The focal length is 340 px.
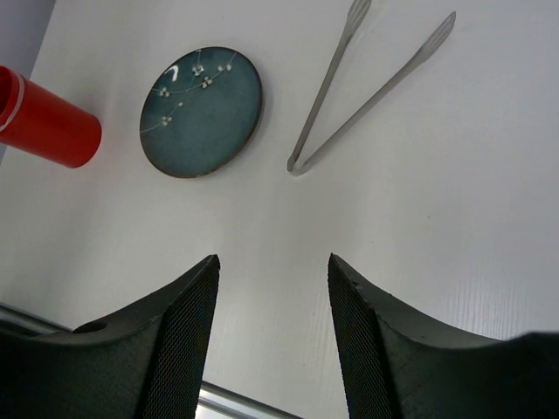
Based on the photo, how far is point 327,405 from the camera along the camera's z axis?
387mm

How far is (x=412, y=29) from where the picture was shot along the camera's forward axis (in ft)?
1.453

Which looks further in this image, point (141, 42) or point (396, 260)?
point (141, 42)

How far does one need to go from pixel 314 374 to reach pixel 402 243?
0.184 meters

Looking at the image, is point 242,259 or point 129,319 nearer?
point 129,319

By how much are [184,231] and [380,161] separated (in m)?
0.288

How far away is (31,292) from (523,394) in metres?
0.719

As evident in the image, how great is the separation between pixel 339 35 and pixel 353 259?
0.314 metres

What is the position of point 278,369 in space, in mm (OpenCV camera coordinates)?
(-1, 191, 414)

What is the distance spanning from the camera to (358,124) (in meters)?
0.442

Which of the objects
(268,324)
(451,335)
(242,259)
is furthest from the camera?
(242,259)

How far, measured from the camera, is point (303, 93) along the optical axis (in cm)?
47.9

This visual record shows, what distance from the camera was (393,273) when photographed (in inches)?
15.42

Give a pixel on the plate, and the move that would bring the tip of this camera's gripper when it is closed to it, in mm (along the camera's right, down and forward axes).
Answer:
(201,112), offset (-116, -175, 376)

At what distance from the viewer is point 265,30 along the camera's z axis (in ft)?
1.720

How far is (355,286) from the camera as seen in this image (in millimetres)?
104

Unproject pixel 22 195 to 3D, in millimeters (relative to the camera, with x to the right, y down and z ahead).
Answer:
(-486, -31, 640)

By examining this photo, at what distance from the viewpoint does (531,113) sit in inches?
14.78
